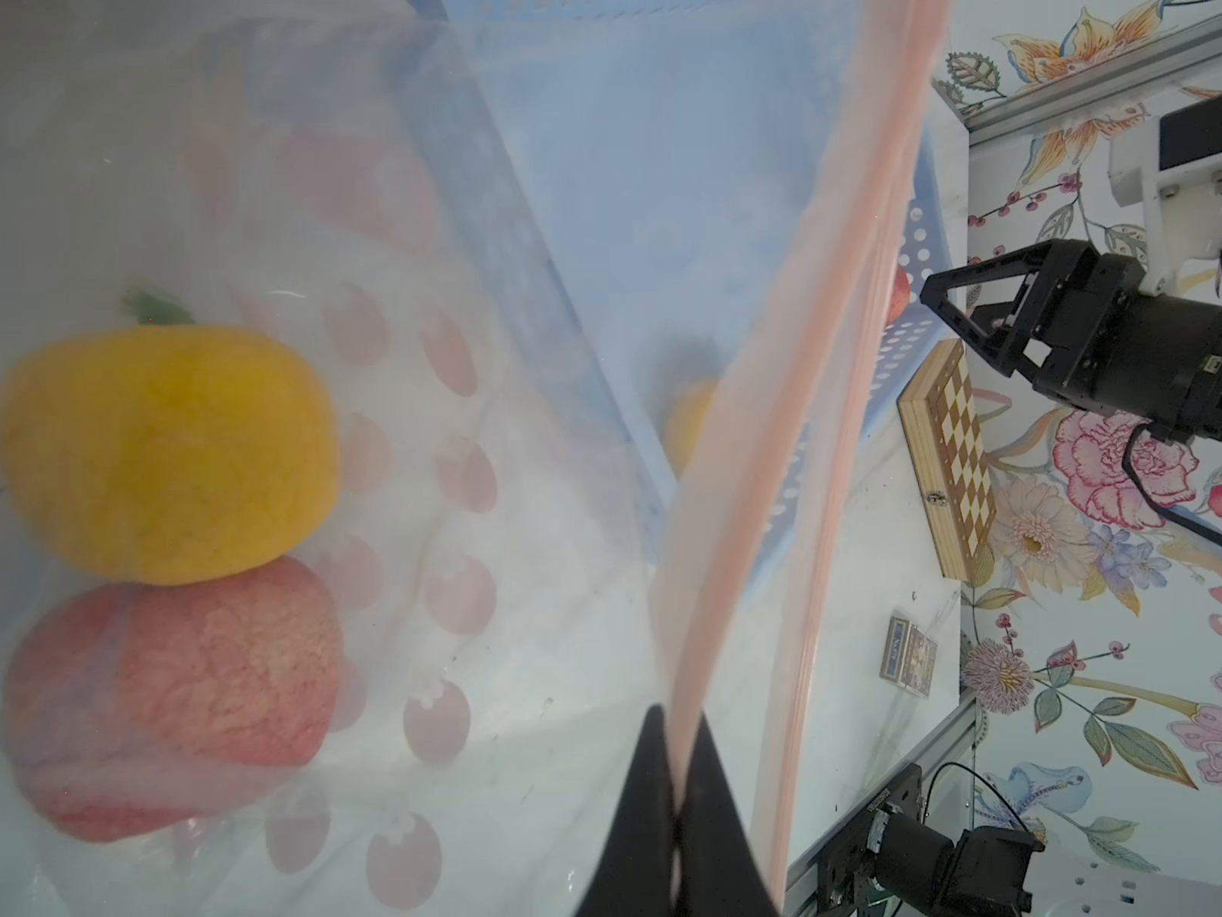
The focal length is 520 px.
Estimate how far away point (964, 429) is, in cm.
58.6
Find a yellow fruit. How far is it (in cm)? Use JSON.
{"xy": [164, 434], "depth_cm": 13.3}
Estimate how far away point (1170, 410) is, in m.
0.24
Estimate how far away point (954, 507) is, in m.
0.57
